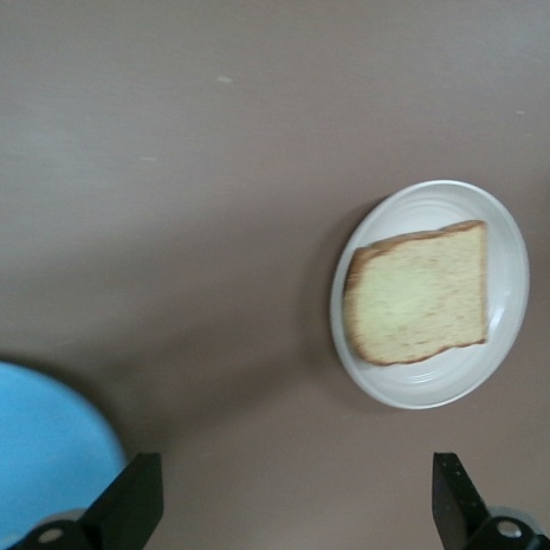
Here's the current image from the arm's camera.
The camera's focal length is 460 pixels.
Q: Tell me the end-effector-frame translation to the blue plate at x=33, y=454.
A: 18.6 centimetres to the left, 5.9 centimetres down and 13.2 centimetres forward
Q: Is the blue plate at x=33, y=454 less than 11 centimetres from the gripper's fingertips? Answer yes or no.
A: no
